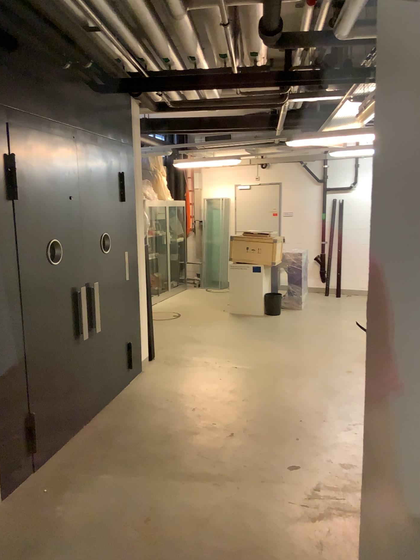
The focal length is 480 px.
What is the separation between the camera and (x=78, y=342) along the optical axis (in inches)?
158

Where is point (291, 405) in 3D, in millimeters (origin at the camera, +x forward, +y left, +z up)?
(4444, -756, -1166)

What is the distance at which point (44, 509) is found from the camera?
300 centimetres

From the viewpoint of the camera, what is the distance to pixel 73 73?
7.35ft

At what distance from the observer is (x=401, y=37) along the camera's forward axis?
2.24 feet

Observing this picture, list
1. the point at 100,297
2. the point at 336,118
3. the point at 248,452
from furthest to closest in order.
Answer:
the point at 100,297, the point at 248,452, the point at 336,118

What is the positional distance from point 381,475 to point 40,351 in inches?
121

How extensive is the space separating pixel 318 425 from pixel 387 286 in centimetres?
351

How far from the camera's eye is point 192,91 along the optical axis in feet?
11.5

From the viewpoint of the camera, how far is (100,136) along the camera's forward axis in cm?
230

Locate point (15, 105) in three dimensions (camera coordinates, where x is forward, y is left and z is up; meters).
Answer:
(2.29, 0.93, 0.84)

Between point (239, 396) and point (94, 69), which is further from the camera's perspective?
point (239, 396)

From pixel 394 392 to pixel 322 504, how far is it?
259 centimetres

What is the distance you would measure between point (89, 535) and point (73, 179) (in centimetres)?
258

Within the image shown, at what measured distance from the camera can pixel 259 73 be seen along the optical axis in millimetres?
3469

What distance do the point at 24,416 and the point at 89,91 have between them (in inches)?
87.7

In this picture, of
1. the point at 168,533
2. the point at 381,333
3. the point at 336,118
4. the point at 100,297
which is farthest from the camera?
the point at 100,297

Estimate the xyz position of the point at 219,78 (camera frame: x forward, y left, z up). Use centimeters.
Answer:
(348, -7, 147)

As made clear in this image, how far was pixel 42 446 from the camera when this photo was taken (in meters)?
3.52

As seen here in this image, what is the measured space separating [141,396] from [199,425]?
0.88 meters

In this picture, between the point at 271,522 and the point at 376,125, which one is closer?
the point at 376,125

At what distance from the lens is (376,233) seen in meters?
0.82

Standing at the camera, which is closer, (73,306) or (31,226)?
(31,226)
